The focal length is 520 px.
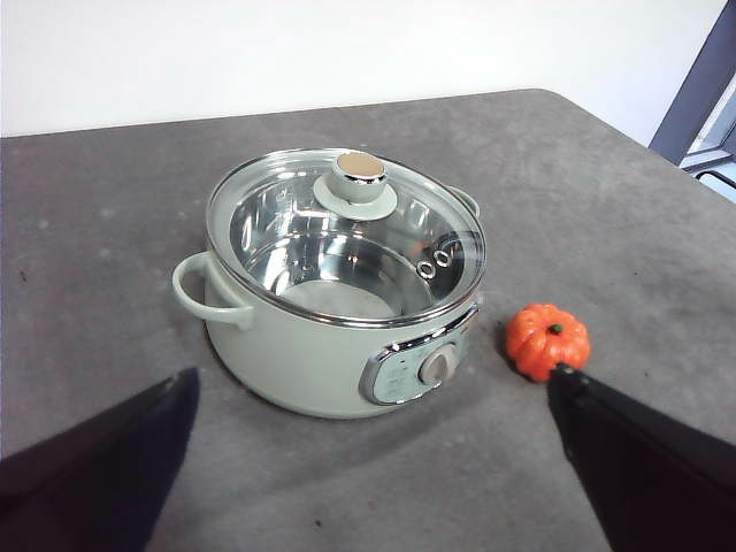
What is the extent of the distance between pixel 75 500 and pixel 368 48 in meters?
0.926

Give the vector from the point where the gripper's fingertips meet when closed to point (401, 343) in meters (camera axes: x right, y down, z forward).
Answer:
(0.019, 0.022, 0.247)

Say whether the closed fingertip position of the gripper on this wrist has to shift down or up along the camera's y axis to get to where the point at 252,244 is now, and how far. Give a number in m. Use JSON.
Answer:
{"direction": "up", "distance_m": 0.057}

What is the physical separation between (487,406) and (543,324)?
0.098 meters

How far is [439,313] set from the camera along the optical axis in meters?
0.385

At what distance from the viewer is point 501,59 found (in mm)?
1085

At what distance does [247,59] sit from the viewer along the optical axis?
31.52 inches

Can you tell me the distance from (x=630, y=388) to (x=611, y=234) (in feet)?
0.956

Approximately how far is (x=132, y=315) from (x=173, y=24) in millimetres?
432

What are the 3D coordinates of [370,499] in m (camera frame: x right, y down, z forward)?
(-0.004, 0.176, 0.413)

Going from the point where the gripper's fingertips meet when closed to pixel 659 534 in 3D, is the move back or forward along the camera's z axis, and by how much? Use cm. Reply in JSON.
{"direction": "back", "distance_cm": 4.0}

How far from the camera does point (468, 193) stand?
2.580 ft

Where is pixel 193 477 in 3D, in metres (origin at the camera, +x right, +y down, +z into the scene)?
(-0.140, 0.155, 0.404)

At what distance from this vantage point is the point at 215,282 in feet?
1.303

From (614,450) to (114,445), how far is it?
0.312 feet

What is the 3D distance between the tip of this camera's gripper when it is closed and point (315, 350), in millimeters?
249

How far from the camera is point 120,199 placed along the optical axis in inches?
25.06

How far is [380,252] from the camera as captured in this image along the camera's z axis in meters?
0.545

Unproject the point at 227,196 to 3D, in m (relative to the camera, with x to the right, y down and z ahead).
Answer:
(-0.129, -0.070, 0.452)

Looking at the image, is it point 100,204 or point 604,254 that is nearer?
point 100,204

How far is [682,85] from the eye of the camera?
5.111ft

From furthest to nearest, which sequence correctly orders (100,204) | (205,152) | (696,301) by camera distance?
1. (205,152)
2. (696,301)
3. (100,204)

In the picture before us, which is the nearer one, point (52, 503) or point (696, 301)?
point (52, 503)

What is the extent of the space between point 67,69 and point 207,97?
19.1 centimetres

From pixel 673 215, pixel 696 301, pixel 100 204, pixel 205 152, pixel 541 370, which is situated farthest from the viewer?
pixel 673 215

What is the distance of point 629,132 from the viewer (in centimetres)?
158.9

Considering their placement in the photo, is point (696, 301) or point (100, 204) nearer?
point (100, 204)
